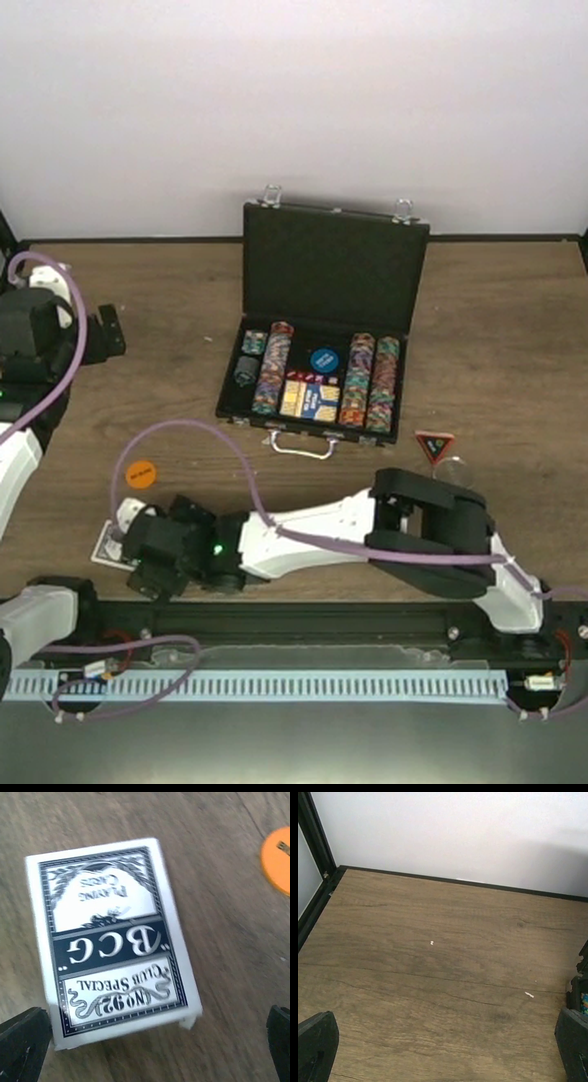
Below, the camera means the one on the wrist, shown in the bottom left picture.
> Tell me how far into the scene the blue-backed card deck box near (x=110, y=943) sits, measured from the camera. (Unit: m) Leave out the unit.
0.108
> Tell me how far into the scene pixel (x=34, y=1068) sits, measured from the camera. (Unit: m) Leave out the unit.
0.085
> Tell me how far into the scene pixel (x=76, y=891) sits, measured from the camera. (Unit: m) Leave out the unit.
0.113
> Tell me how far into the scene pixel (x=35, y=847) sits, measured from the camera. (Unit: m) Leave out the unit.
0.136
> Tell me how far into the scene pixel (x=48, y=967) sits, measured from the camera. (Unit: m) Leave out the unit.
0.105
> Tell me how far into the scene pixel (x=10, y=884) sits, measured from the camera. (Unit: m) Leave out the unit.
0.130
